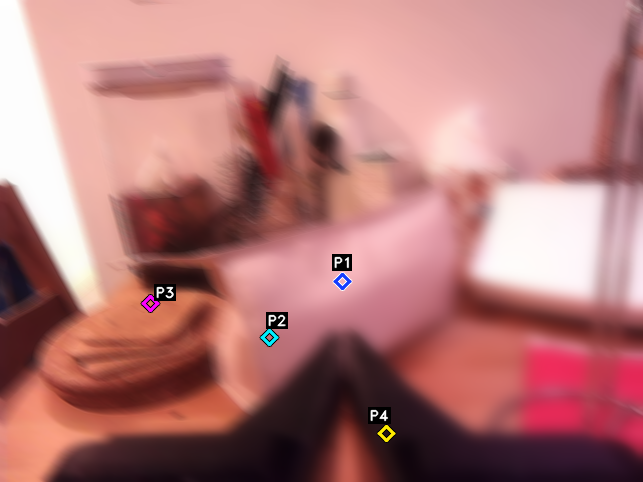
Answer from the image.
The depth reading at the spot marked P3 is 46.5 cm.
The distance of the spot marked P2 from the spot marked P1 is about 8.2 cm.
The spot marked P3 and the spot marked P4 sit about 43.3 cm from each other.
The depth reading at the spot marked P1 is 38.6 cm.
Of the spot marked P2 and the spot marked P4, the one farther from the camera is the spot marked P2.
